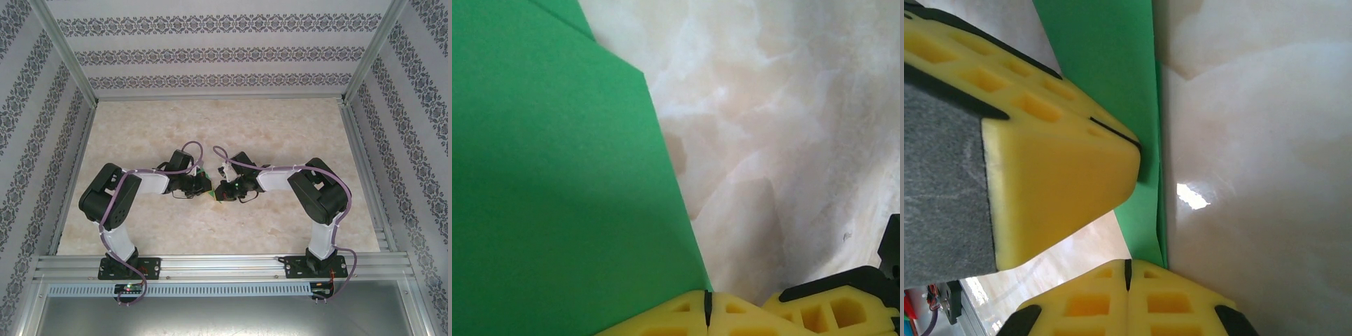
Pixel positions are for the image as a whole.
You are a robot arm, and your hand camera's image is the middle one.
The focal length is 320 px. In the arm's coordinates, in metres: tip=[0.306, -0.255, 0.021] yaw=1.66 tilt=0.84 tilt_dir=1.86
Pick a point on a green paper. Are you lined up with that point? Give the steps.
Green paper: pixel (549, 174)
Going straight down, the gripper lands at: (700, 304)
Offset right in the image ≈ -0.038 m
Offset up in the image ≈ 0.048 m
Image right, in the arm's axes = (cos(yaw), sin(yaw)) = (cos(1.66), sin(1.66)) = (-0.089, 0.996)
Image up, in the arm's axes = (-sin(yaw), cos(yaw)) = (-0.996, -0.089)
Move = offset right * image right + offset up * image up = -0.038 * (-0.089, 0.996) + 0.048 * (-0.996, -0.089) = (-0.044, -0.042) m
New position = tip + move = (0.306, -0.255) + (-0.044, -0.042) = (0.262, -0.297) m
Length of the move = sqrt((-0.044)^2 + (-0.042)^2) = 0.061 m
Lined up (within 0.02 m)? 0.061 >= 0.02, so no
